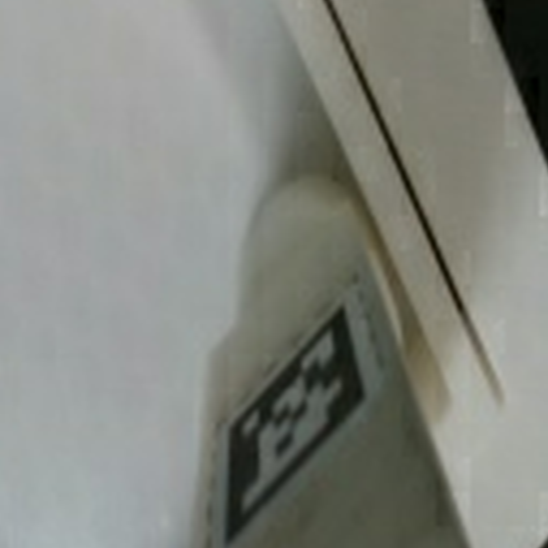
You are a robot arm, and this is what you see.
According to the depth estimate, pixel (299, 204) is 5 in from the camera.
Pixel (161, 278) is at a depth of 6 in.
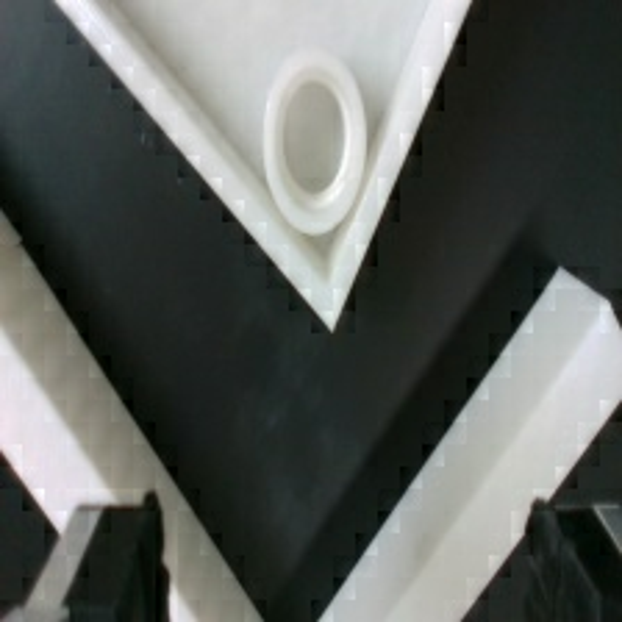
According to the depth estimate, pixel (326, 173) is 7 in from the camera.
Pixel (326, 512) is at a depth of 7 in.
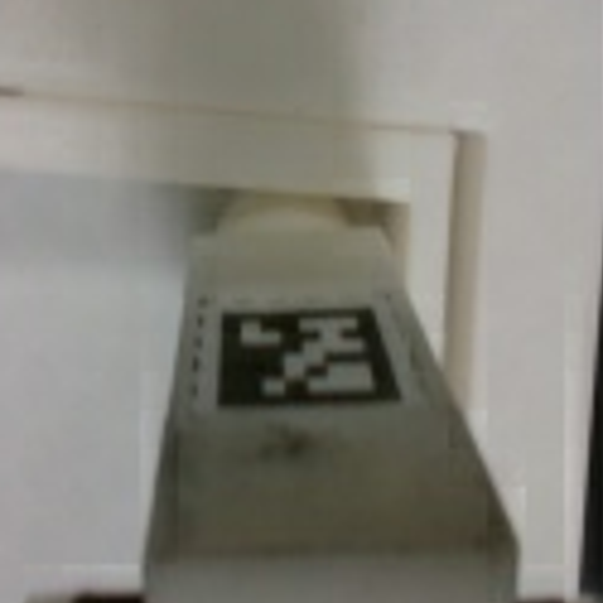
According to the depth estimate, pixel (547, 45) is 5 in from the camera.
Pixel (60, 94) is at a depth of 5 in.
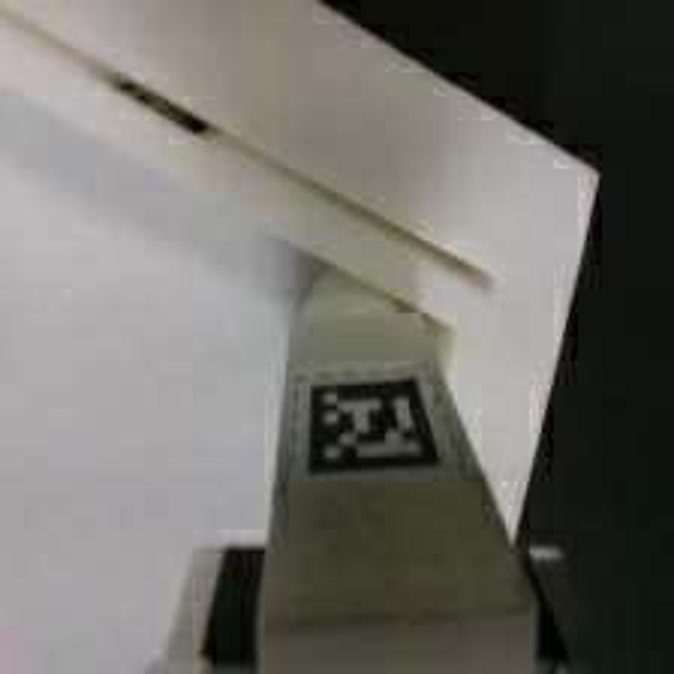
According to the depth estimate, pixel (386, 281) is 4 in from the camera.
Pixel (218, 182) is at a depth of 4 in.
